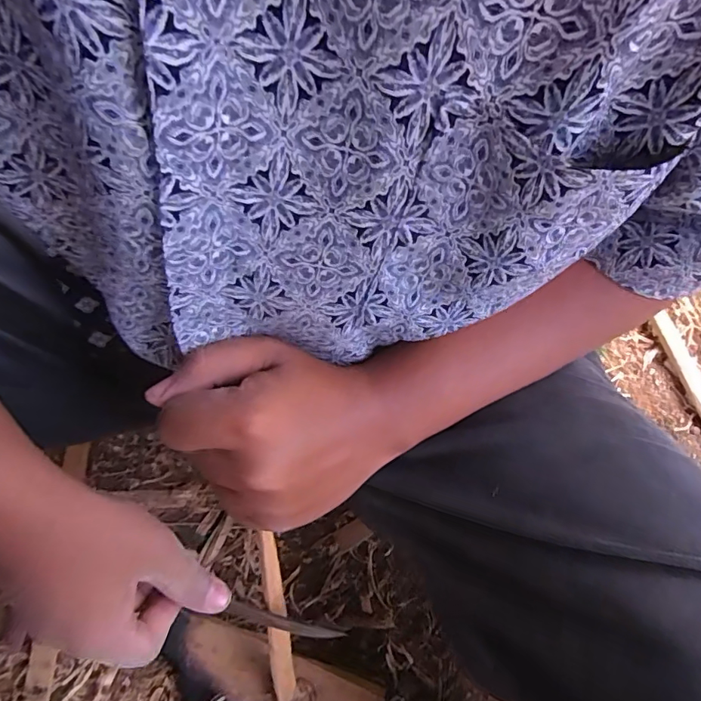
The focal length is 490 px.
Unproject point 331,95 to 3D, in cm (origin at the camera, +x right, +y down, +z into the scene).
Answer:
(-0.6, -8.9, 17.8)

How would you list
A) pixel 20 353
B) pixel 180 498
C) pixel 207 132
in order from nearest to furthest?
1. pixel 207 132
2. pixel 20 353
3. pixel 180 498

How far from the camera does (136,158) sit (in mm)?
183

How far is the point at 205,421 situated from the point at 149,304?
6.5cm

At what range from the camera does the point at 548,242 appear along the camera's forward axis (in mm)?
198

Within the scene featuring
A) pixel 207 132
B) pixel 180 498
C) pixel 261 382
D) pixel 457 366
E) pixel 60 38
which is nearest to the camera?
pixel 60 38

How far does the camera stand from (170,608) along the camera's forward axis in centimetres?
32.1

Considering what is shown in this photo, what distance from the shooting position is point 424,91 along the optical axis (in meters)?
0.167

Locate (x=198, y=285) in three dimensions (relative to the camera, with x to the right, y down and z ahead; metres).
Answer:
(-0.067, -0.029, 0.233)

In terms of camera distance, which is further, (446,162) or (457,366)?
(457,366)

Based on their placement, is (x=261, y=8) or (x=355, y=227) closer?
(x=261, y=8)

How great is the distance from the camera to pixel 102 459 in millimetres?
505

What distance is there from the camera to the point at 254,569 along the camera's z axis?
449mm

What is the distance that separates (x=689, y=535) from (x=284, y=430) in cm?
19.8

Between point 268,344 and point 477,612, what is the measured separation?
7.56 inches

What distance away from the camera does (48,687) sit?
1.365 feet

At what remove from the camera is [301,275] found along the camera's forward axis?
0.761 ft

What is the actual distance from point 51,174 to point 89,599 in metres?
0.208

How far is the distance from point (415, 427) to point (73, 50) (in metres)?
0.218

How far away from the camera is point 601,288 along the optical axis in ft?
0.852

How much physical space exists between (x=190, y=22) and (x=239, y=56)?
1.7cm

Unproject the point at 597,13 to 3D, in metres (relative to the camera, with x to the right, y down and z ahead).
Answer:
(0.072, -0.098, 0.141)

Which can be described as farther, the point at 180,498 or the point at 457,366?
the point at 180,498
